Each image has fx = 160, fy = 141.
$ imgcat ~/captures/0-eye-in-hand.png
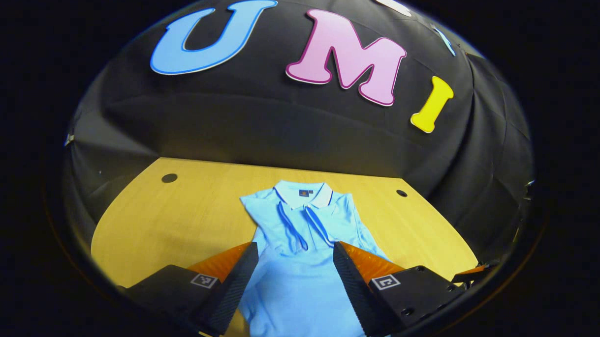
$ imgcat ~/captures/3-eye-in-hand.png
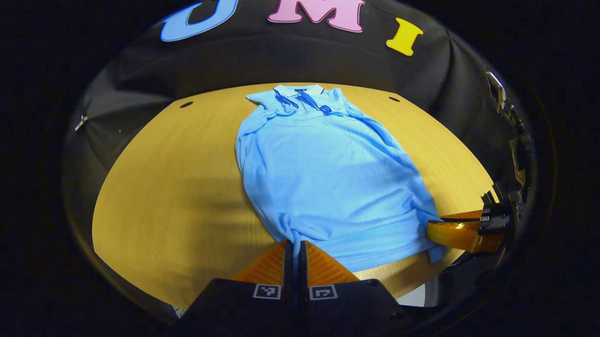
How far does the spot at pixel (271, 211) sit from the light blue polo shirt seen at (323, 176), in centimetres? Close to 8.7 centimetres.
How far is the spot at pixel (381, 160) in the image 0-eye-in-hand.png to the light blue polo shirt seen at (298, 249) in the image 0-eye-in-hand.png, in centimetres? It comes to 48.3 centimetres.
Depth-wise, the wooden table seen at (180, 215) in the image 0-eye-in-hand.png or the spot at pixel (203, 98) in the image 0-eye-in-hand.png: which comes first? The wooden table seen at (180, 215) in the image 0-eye-in-hand.png.
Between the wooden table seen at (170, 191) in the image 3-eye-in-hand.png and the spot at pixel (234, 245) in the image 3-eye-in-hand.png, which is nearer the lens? The spot at pixel (234, 245) in the image 3-eye-in-hand.png, I think.
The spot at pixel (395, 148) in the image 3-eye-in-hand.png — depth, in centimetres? About 25.2 centimetres.
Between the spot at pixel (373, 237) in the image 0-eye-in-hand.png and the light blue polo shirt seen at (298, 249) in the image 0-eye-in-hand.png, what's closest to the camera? Closer: the light blue polo shirt seen at (298, 249) in the image 0-eye-in-hand.png
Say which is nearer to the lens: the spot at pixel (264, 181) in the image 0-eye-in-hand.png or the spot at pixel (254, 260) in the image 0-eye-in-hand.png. The spot at pixel (254, 260) in the image 0-eye-in-hand.png, it seems.
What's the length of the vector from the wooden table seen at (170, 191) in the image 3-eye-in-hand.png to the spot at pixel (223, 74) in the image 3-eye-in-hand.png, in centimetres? It comes to 53.5 centimetres.
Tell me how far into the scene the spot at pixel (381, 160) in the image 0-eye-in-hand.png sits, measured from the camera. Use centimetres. Estimated at 55.7 centimetres.
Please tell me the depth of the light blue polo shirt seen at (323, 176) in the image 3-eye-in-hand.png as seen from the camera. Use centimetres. Estimated at 20.7 centimetres.
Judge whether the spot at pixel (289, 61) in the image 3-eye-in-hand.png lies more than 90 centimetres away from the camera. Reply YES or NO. NO
